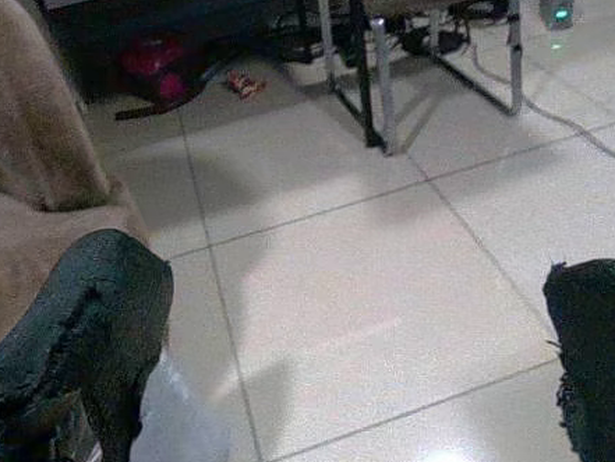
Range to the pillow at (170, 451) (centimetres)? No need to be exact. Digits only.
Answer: 71
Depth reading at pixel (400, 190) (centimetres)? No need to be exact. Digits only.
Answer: 128
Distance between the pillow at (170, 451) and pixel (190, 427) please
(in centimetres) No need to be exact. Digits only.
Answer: 6
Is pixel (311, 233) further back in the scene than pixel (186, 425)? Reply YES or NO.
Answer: YES
